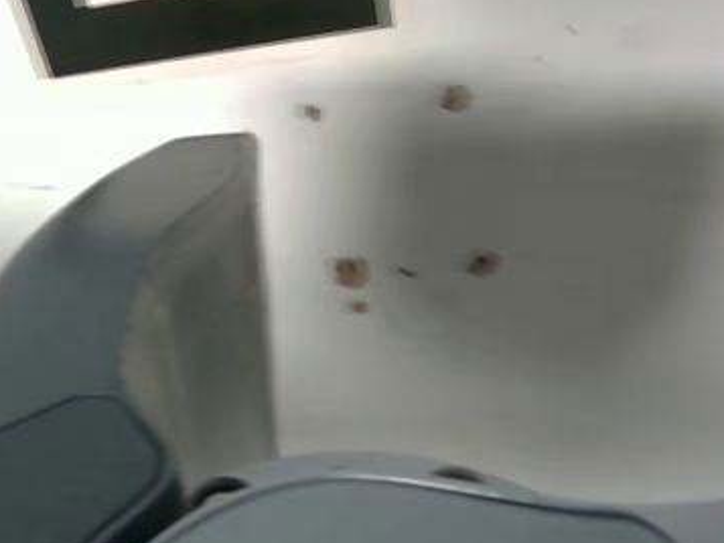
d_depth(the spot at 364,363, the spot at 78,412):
20.5 centimeters
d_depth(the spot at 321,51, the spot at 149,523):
14.4 centimeters
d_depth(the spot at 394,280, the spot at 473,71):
4.3 centimeters
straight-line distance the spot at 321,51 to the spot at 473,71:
4.0 centimeters
